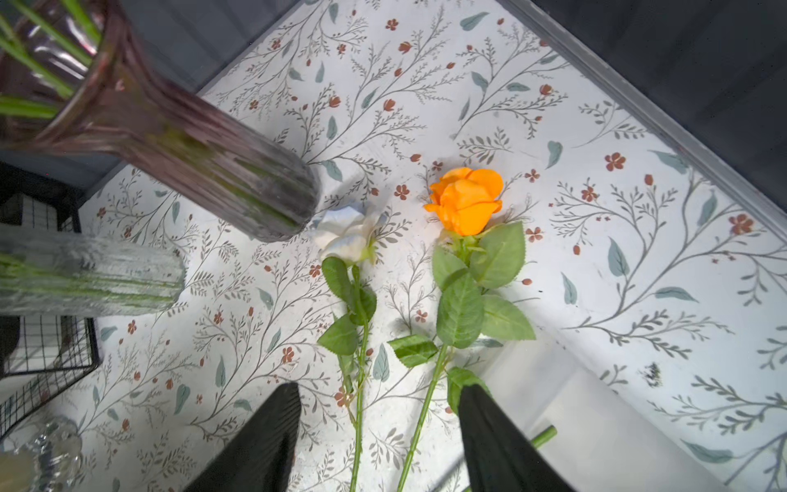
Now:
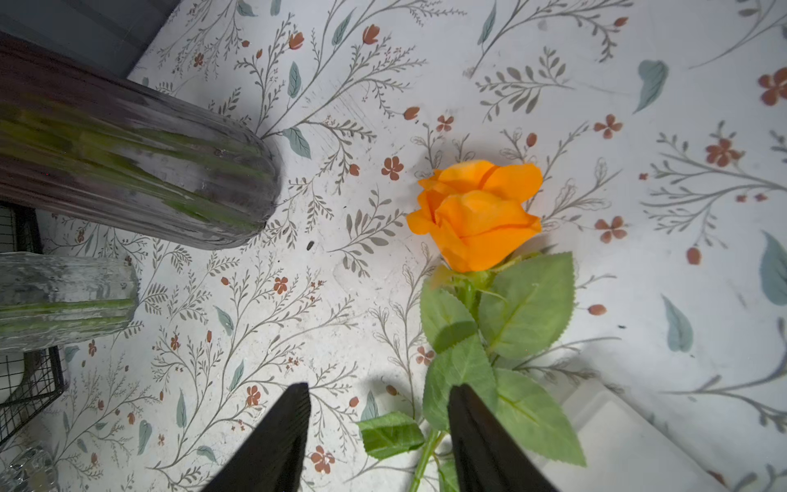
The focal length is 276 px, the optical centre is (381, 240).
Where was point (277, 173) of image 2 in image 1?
[317, 190]
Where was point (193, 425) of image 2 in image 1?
[231, 384]
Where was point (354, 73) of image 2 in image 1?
[377, 128]
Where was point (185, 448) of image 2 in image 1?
[223, 403]
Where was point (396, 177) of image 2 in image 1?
[404, 198]
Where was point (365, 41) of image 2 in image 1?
[385, 108]
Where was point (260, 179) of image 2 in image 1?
[306, 192]
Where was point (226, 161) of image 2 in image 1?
[291, 179]
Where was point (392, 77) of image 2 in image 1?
[403, 133]
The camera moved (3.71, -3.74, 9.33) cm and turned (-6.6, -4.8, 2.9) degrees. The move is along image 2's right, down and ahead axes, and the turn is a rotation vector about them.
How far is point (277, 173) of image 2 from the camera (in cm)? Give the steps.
Match in image 1: (317, 190)
Lens distortion: small
Without the rotation = (317, 190) rotated by (6.6, 4.8, -2.9) degrees = (336, 160)
Shift in x = 336 - 277 = 59 px
Pixels from centre = 336 - 381 = -45 px
Depth = (focal length × move right - pixels from centre × move ahead) / shift = (276 × 3.71 - (-45) × 9.33) / 59 = (1023.96 - (-419.85)) / 59 = 1443.81 / 59 = 24.5 cm
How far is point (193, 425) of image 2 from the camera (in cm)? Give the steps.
Match in image 1: (231, 384)
Lens distortion: small, but non-square pixels can throw off triangulation
Depth by eye ≈ 26.1 cm
